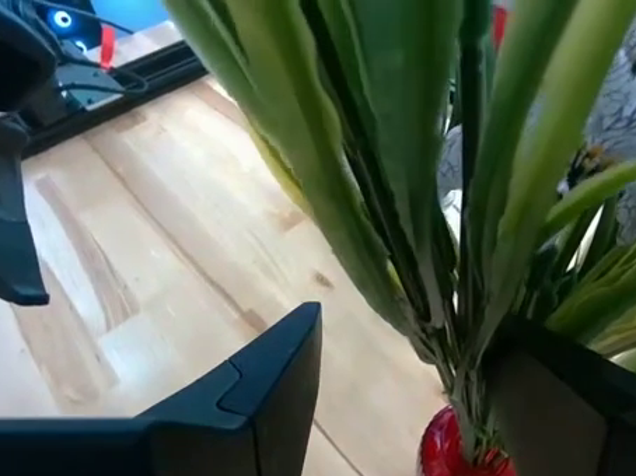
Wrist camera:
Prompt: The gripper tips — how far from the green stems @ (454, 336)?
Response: 1.5 cm

